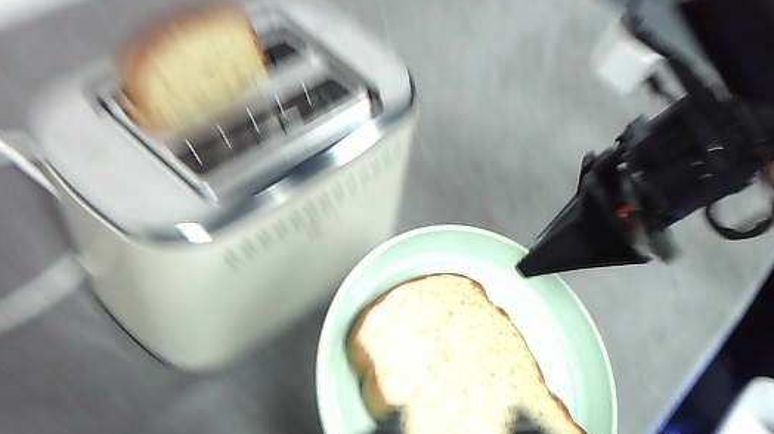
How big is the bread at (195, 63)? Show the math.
Real size ≈ 9.6 cm
Edge pixels: (126, 98), (254, 34)
Size in pixels = √((254 − 126)² + (98 − 34)²) = 143 px
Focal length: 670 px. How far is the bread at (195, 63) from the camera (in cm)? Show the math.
Distance from the camera = focal length × real size / size in pixels = 670 × 9.6 / 143 = 45.0 cm
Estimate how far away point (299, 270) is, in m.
0.51
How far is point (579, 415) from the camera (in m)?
0.44
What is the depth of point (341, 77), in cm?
49.8
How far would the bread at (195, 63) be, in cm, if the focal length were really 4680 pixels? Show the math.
Distance from the camera = focal length × real size / size in pixels = 4680 × 9.6 / 143 = 314.2 cm
